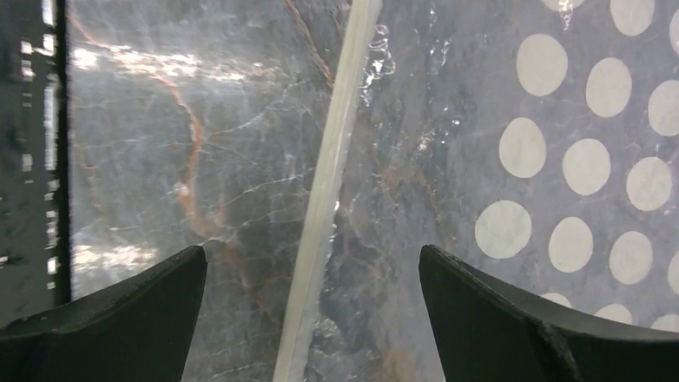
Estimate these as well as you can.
Operator: Distance from the jaw tips to the zipper along the approach axis?
Robot: About 0.029 m
Operator: How far do I need to slide sideways to line up with the zipper?
Robot: Right: 0.007 m
